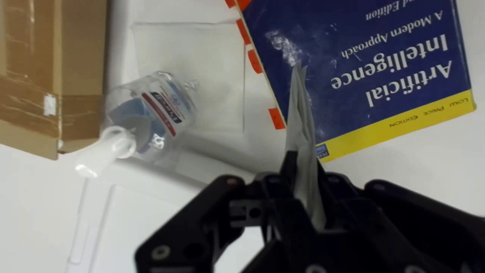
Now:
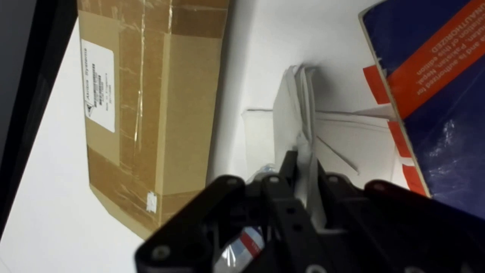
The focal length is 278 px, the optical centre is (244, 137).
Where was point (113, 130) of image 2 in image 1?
out of view
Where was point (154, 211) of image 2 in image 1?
[53, 113]
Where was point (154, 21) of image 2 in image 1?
out of view
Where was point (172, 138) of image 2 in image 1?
[69, 38]
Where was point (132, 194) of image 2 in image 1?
[24, 103]
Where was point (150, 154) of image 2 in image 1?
[46, 54]
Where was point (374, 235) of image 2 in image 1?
on the gripper
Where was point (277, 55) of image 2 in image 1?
out of view
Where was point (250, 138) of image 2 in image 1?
[140, 50]
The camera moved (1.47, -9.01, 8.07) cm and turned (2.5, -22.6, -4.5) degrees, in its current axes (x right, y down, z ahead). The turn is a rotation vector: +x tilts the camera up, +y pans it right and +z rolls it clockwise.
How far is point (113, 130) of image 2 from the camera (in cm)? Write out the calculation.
Match in image 1: out of view, so can't triangulate
Depth by eye ≈ 26.1 cm
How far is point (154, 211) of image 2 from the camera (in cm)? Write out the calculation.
Match in image 1: (53, 113)
Lens distortion: small
With the camera's turn undone = (53, 113) rotated by (-2.5, 22.6, 4.5) degrees = (187, 119)
Disparity in y = 119 - 211 = -92 px
Pixels from centre = 119 - 137 = -18 px
Depth = (focal length × move down - pixels from centre × move ahead) / disparity = (278 × (-9.01) - (-18) × 8.07) / (-92) = (-2504.78 - (-145.26)) / (-92) = -2359.52 / (-92) = 25.6 cm
